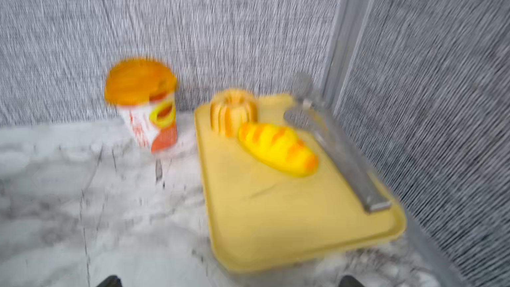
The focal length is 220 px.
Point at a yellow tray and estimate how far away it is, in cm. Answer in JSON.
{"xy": [282, 227], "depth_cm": 25.8}
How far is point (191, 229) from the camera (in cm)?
26.1
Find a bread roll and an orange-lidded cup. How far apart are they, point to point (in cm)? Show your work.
Bread roll: at (277, 148), depth ~ 31.1 cm
Orange-lidded cup: at (145, 104), depth ~ 29.2 cm
Offset in the image plane ~ 18.5 cm
Depth offset = 31.1 - 29.2 = 1.9 cm
Distance = sqrt(offset in the image plane**2 + depth offset**2) = sqrt(18.5**2 + 1.9**2) = 18.6 cm
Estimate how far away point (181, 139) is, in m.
0.384
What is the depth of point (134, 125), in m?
0.310
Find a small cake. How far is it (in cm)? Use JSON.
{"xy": [233, 111], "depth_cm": 35.3}
